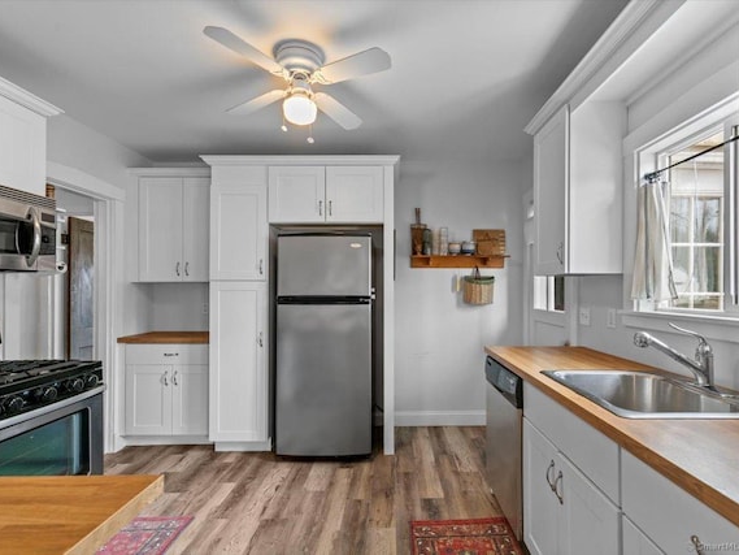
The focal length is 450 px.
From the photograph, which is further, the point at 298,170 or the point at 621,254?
the point at 298,170

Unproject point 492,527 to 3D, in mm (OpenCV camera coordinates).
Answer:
(652, 1315, 2329)

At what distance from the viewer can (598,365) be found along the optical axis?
202 cm

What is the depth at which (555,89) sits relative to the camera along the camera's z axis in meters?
2.57

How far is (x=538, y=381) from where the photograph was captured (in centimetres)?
176

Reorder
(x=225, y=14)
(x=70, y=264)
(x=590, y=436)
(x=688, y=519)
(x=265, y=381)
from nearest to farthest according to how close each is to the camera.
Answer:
1. (x=688, y=519)
2. (x=590, y=436)
3. (x=225, y=14)
4. (x=265, y=381)
5. (x=70, y=264)

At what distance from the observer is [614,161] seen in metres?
2.24

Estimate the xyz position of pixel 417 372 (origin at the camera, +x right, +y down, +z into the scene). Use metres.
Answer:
(0.45, 0.88, 4.11)

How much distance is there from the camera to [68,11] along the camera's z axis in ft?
6.31

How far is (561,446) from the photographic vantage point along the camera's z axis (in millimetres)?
1558

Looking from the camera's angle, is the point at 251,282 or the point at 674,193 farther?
the point at 251,282

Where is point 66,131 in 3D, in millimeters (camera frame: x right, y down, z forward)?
(-2045, -985, 3108)

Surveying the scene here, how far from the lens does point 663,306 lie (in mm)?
2042

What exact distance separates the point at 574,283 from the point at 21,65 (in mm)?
3354

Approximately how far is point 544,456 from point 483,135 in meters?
2.46

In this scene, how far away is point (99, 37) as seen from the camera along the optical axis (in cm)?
212

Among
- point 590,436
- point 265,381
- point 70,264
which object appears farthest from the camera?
point 70,264

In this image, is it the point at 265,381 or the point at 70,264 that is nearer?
the point at 265,381

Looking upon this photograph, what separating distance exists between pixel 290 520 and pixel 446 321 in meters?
2.20

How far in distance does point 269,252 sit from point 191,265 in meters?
0.75

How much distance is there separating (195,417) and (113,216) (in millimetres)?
1714

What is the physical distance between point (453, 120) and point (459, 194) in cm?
110

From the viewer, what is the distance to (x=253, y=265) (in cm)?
345
